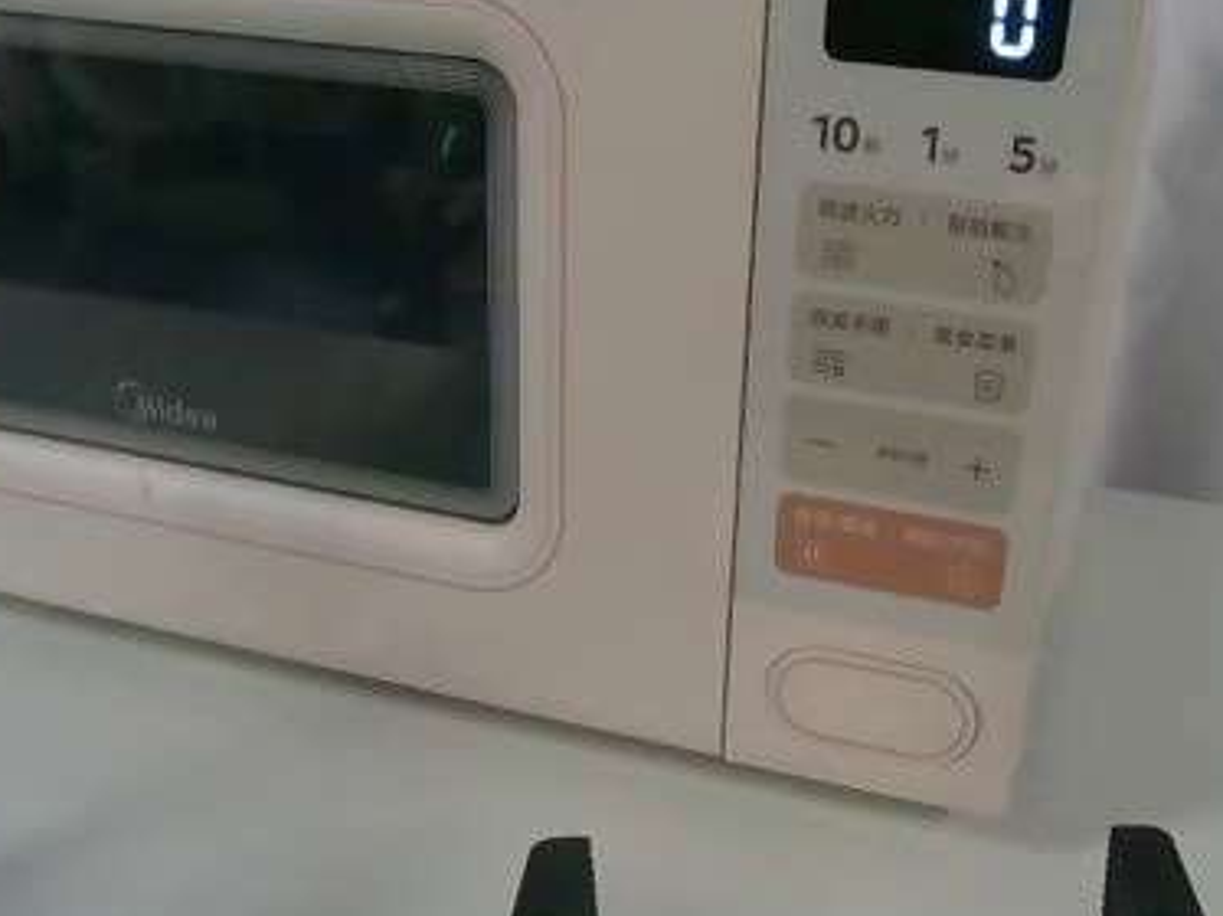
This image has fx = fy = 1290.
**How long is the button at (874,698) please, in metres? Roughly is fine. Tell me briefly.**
Taking its longest dimension, the button at (874,698) measures about 0.06 m.

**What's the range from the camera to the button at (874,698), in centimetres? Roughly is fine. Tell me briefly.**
Along the camera's viewing axis, the button at (874,698) is 34 cm out.

